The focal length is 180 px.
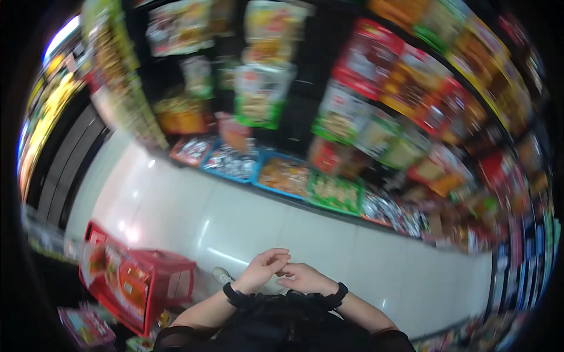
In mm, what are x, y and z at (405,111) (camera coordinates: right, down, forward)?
(398, -235, 512)

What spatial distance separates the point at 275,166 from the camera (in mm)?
1222

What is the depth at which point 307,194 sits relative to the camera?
1139mm

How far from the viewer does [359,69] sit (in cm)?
45.5

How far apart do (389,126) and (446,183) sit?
56.4 centimetres

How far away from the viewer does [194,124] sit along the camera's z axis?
98.0cm

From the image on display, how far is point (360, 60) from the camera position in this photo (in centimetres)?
43.4

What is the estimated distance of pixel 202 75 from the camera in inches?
23.29

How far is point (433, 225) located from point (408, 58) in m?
1.396

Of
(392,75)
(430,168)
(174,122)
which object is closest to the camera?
(392,75)

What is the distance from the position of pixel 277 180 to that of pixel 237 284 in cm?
92.0

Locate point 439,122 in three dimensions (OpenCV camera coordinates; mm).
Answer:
(564, -211, 491)

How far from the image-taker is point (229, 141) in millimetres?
931

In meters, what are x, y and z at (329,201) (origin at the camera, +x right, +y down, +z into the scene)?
(0.246, 0.159, 1.182)

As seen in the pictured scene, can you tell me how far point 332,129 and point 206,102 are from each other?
72.2 cm

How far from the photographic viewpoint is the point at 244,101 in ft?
2.096

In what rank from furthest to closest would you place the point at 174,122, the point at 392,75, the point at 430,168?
the point at 174,122
the point at 430,168
the point at 392,75

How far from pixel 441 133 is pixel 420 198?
65.9 cm

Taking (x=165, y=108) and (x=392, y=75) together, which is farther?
(x=165, y=108)

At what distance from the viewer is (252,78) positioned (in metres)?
0.573

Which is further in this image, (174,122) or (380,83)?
(174,122)

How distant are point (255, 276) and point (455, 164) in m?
0.972
